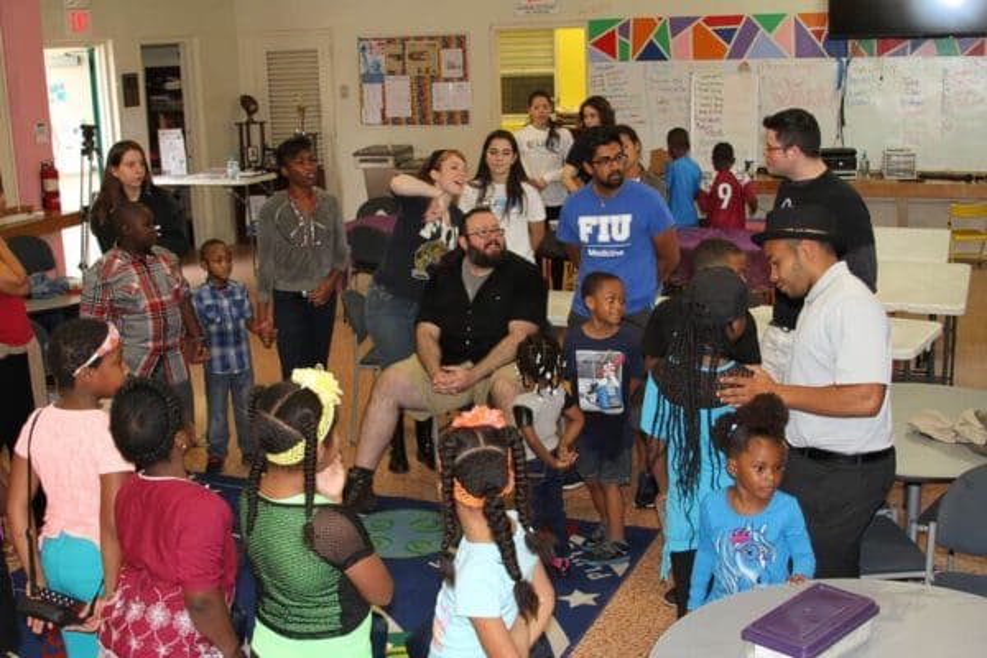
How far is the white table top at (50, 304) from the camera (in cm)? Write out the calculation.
Edges: (27, 306), (80, 299)
Real span ≈ 28.7 cm
Span in pixels = √((80 - 27)² + (306 - 299)²) = 53 px
Focal length ≈ 1250 px
Depth = focal length × real span / span in pixels = 1250 × 28.7 / 53 = 676.9 cm
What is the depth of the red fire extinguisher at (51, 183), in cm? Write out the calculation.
Edges: (48, 160), (52, 213)
Real span ≈ 40.6 cm
Span in pixels = √((52 - 48)² + (213 - 160)²) = 53 px
Depth = focal length × real span / span in pixels = 1250 × 40.6 / 53 = 957.5 cm
